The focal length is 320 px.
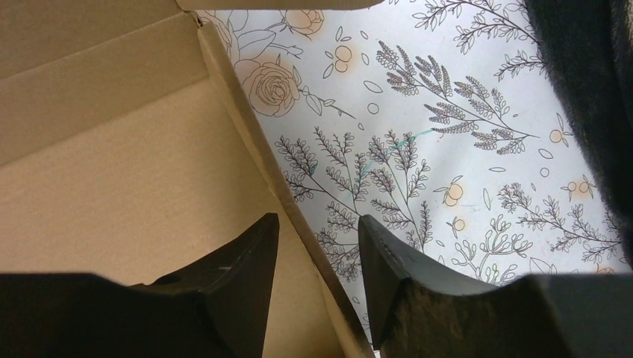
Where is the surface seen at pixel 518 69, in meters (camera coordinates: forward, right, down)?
(0.186, 0.116, -0.066)

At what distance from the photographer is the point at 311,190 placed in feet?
0.572

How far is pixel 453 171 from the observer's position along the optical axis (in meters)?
0.187

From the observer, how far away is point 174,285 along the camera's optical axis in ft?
0.221

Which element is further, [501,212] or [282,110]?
[501,212]

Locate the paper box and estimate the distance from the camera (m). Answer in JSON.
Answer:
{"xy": [112, 186], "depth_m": 0.157}

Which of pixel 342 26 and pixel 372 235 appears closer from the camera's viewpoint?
pixel 372 235

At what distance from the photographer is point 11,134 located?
14.4 centimetres

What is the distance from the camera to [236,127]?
0.524 ft

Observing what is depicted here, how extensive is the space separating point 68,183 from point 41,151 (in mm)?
19

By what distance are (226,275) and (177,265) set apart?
0.344 ft

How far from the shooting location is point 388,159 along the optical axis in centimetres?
17.9

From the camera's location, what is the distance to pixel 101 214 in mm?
158

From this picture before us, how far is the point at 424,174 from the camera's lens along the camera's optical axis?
0.605 feet

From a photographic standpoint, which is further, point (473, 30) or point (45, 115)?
point (473, 30)

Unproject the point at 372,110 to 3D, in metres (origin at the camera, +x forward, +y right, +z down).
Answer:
(0.175, 0.028, -0.039)

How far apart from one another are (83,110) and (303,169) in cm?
10.8
